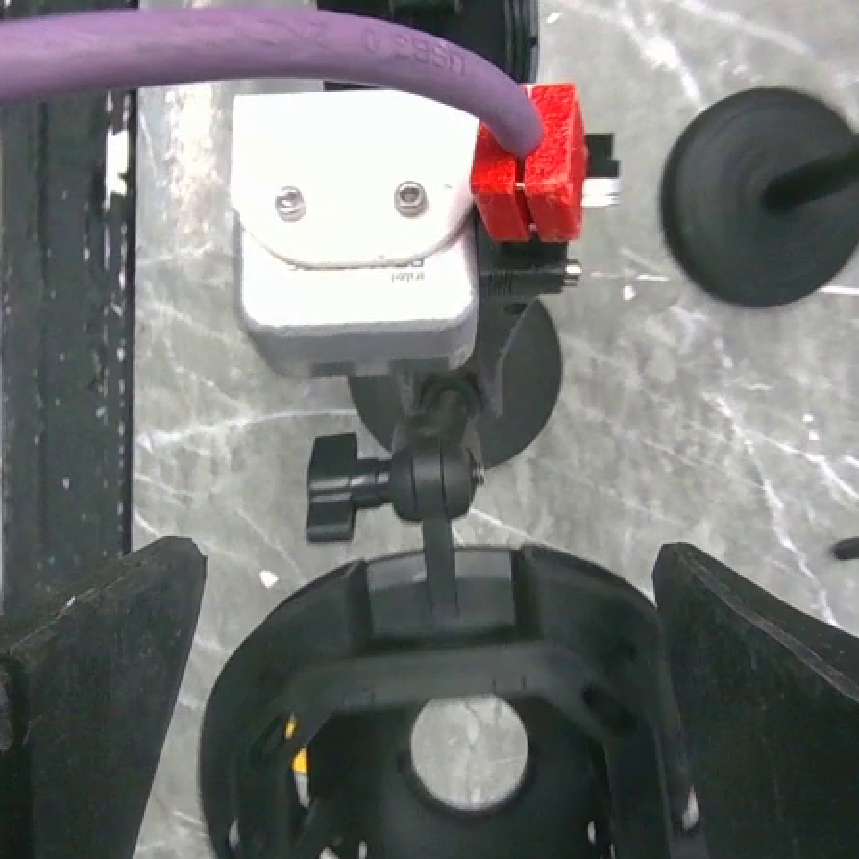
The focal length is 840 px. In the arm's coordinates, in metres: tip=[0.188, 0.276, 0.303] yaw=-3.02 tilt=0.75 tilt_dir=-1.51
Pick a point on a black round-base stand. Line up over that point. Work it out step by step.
Black round-base stand: at (760, 254)
Spot straight below the gripper: (421, 530)
Error right in the picture ~ 0.176 m
Error up in the picture ~ 0.088 m
Picture right, in the arm's axes = (cos(yaw), sin(yaw)) = (cos(-3.02), sin(-3.02)) = (-0.993, -0.121)
Picture up, in the arm's axes = (-sin(yaw), cos(yaw)) = (0.121, -0.993)
Move = error right * picture right + error up * picture up = 0.176 * (-0.993, -0.121) + 0.088 * (0.121, -0.993) = (-0.164, -0.109) m
New position = tip + move = (0.188, 0.276) + (-0.164, -0.109) = (0.024, 0.167) m
Distance to move = sqrt((-0.164)**2 + (-0.109)**2) = 0.197 m
Lined up before moving (within 0.02 m)? 0.197 >= 0.02, so no
